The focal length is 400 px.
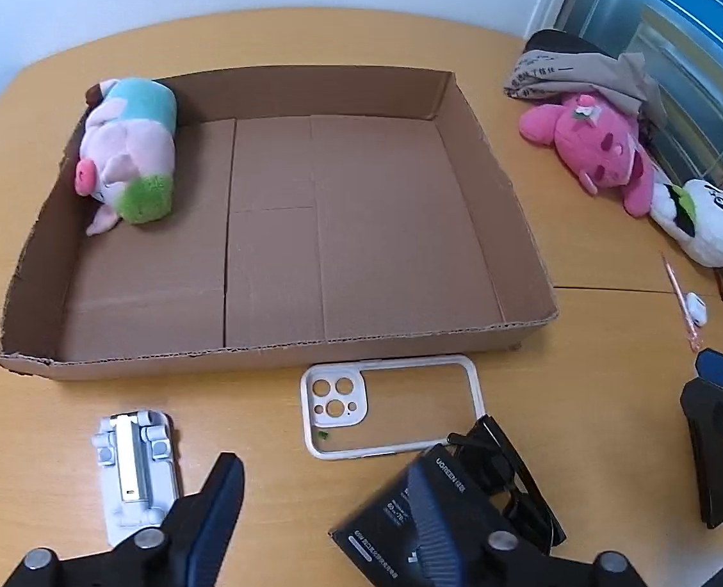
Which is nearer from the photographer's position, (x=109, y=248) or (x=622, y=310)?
(x=109, y=248)

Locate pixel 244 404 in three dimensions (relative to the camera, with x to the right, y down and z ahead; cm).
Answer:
(-9.3, 8.8, 29.9)

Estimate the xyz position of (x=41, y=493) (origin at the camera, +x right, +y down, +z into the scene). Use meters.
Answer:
(-0.268, 0.158, 0.218)

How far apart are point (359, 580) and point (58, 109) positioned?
0.78 meters

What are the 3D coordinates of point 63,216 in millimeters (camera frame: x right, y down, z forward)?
(-289, -89, 307)

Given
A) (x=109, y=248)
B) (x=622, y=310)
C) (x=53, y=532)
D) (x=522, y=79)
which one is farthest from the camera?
(x=522, y=79)

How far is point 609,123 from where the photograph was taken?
451 mm

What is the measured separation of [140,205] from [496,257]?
0.35 m

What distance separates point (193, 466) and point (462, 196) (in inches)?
15.23

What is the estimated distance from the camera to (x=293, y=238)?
38.6 centimetres

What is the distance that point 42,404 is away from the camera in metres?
0.25

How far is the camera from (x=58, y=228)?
0.30 meters

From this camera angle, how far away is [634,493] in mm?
325

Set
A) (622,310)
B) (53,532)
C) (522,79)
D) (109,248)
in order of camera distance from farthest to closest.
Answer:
(522,79) > (622,310) > (109,248) > (53,532)

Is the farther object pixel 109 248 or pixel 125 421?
pixel 109 248

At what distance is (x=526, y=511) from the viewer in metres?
0.25

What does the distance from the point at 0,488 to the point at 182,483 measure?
188mm

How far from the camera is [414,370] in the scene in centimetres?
34.1

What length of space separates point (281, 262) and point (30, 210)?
33.8 centimetres

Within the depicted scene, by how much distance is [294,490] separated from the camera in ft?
0.90

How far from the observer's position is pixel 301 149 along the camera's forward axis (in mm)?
451

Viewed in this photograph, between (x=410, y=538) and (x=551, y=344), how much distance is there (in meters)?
0.27
